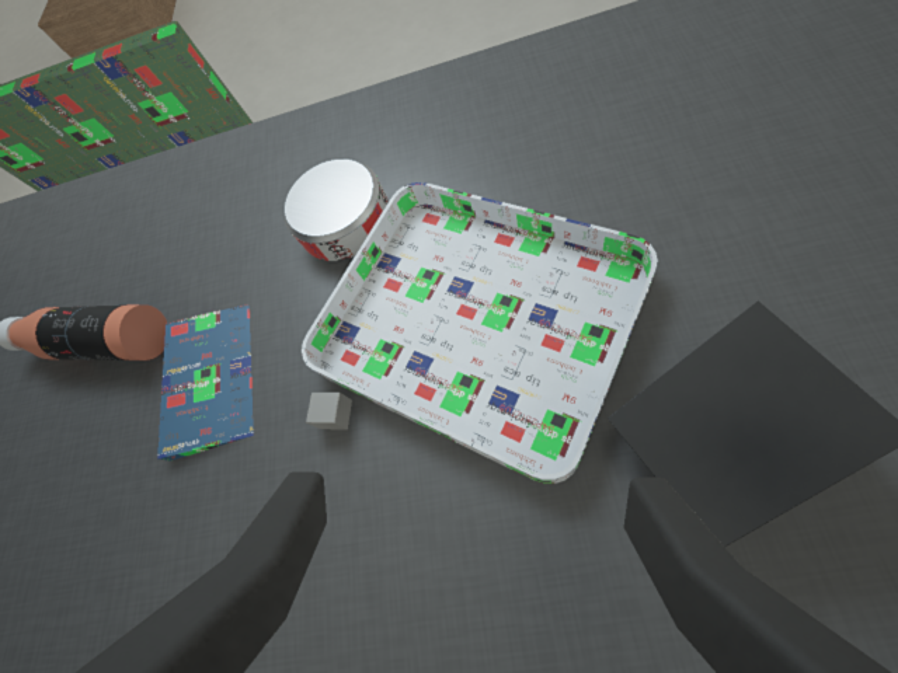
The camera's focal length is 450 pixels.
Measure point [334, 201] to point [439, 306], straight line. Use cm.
Roughly 12.4 cm
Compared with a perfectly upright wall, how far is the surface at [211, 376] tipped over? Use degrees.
Roughly 81 degrees
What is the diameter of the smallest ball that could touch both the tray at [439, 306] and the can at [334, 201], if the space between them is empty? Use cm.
Roughly 0.6 cm
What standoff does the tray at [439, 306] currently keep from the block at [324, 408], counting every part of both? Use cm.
Roughly 0.6 cm
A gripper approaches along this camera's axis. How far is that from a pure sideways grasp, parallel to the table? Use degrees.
Roughly 63 degrees
